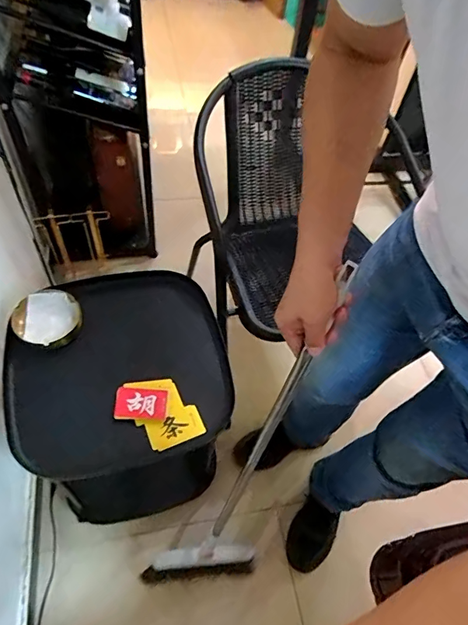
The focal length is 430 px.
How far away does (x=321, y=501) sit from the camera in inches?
42.49

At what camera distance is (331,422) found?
983 millimetres

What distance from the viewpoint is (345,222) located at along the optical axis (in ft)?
1.599

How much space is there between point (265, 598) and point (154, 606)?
271mm

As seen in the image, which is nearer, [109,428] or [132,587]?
[109,428]

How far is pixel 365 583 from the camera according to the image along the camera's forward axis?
104.0cm

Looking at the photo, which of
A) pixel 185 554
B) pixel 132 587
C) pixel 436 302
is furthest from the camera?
pixel 132 587

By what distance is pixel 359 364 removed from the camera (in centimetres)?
71.0

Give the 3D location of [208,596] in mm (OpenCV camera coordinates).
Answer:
(-63, 704, 1063)

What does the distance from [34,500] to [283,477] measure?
632mm

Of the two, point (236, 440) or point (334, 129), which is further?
point (236, 440)

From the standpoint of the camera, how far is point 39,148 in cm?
122.0

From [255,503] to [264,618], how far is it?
0.254 metres

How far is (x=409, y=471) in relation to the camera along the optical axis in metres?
0.712

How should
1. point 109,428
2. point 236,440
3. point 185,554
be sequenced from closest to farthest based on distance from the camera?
point 109,428
point 185,554
point 236,440

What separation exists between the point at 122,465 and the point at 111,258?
0.975m

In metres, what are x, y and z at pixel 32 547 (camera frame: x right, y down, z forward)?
(-0.463, 0.538, 0.984)

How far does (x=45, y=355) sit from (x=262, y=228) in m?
0.642

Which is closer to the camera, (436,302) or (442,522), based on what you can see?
(436,302)

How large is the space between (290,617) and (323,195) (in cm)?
102.8

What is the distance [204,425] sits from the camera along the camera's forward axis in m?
0.752

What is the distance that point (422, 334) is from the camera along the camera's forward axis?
60.0 centimetres

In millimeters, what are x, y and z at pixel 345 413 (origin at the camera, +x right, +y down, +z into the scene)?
(239, 216, 922)
